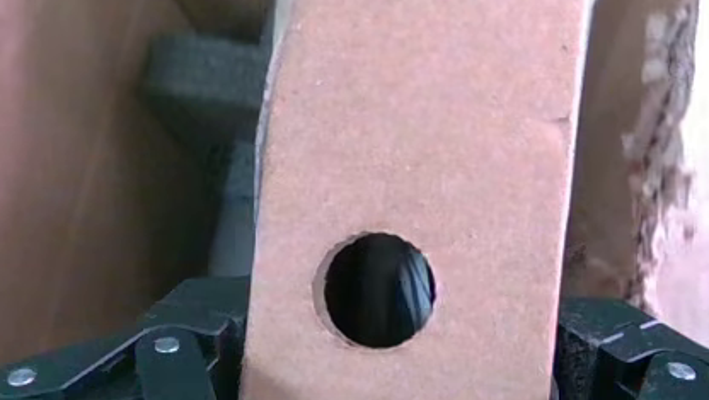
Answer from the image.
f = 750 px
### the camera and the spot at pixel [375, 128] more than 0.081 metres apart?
yes

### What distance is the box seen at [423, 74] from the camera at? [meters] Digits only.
0.123

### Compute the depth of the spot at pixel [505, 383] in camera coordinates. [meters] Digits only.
0.119

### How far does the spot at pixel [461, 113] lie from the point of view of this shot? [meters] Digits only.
0.122

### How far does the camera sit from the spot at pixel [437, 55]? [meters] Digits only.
0.123

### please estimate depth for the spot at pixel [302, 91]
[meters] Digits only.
0.124

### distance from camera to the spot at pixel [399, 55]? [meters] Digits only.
0.123

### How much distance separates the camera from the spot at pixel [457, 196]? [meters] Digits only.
0.121

